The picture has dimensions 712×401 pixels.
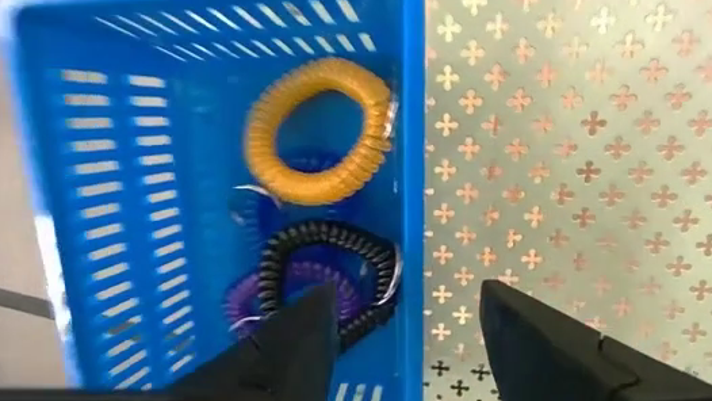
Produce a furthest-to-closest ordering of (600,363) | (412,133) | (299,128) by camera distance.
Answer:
1. (299,128)
2. (412,133)
3. (600,363)

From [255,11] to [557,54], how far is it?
95 mm

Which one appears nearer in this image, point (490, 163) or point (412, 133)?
point (412, 133)

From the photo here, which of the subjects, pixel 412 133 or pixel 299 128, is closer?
pixel 412 133

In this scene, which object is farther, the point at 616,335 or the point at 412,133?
the point at 616,335

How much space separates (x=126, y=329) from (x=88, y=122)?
0.072 meters

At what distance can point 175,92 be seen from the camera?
0.567ft

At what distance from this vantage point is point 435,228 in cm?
16.4

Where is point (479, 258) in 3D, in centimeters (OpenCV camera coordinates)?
(4.6, 2.2, 16.2)

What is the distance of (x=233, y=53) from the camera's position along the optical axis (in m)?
0.158

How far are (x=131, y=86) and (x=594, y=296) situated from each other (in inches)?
7.14

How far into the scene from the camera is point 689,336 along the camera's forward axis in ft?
0.482

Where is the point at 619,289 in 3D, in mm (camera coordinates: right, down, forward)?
(94, 31, 150)

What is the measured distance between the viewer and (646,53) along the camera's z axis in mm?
135

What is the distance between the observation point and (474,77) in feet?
0.493

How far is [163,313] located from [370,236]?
8.9cm

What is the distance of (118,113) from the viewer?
0.505 ft

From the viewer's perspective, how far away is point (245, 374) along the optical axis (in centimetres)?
6.0

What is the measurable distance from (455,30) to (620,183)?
0.076m

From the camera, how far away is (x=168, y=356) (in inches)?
6.83

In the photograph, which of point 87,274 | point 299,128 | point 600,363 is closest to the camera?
point 600,363

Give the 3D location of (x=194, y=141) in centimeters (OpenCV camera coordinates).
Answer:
(-6.5, -2.4, 17.9)
